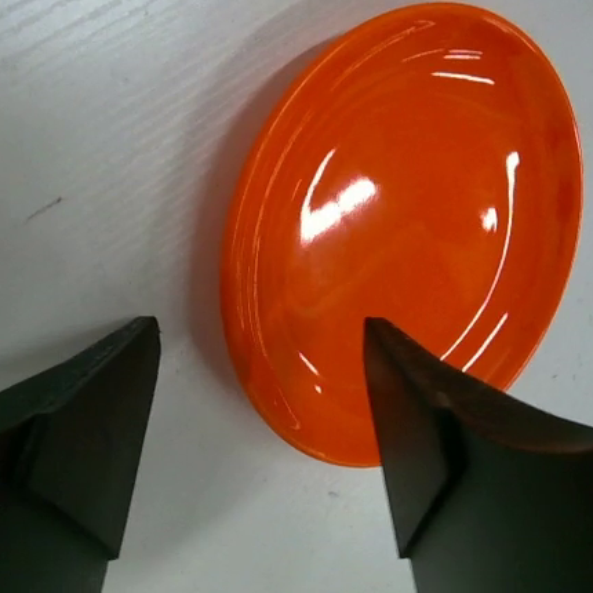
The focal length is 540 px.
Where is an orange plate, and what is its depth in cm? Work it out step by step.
Pixel: (407, 193)
Edge pixels: (296, 446), (507, 23)
Apparent span = sqrt((507 - 296)**2 + (446 - 23)**2) = 473 px
True span ~ 14.5 cm
Distance from the camera = focal length * true span / apparent span = 540 * 14.5 / 473 = 16.6 cm
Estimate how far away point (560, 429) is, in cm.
7.1
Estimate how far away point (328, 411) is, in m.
0.177
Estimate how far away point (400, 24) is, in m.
0.146
